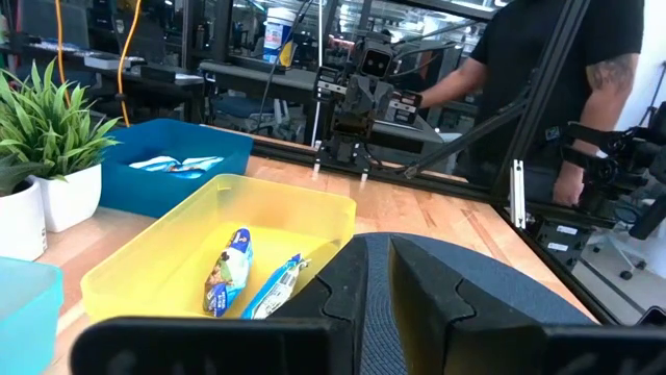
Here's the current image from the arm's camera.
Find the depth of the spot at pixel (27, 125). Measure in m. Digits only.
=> 0.316
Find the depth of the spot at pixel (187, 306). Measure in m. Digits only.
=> 0.311
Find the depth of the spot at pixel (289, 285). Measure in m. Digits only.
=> 0.326
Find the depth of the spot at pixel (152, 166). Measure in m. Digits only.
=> 0.525
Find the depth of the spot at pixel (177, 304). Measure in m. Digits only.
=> 0.311
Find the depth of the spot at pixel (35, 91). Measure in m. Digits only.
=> 0.344
